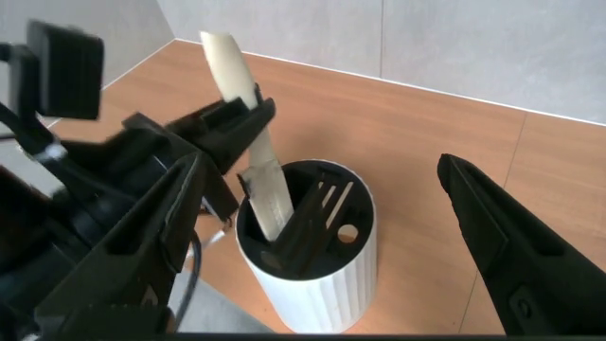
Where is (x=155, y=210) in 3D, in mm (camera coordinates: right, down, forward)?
(-42, 12, 89)

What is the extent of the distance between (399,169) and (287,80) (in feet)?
1.400

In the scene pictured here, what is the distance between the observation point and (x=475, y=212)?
0.096m

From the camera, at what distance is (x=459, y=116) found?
0.639 meters

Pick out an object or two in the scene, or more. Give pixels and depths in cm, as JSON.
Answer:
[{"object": "white holder", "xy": [317, 284], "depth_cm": 28.7}]

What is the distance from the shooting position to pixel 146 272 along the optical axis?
74 millimetres

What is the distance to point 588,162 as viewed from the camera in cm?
52.3

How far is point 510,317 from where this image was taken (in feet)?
0.267

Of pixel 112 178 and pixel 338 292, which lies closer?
pixel 112 178

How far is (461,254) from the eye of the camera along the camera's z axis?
45.8 cm

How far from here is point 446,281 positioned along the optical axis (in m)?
0.436

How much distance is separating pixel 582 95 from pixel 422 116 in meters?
0.270

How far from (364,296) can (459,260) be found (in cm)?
17.7

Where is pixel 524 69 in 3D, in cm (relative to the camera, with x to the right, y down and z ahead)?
(41.4, -18.3, 56.7)

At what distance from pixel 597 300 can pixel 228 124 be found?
0.229 m

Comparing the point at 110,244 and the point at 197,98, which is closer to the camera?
the point at 110,244

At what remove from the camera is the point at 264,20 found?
2.742 feet

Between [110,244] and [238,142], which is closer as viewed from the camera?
[110,244]
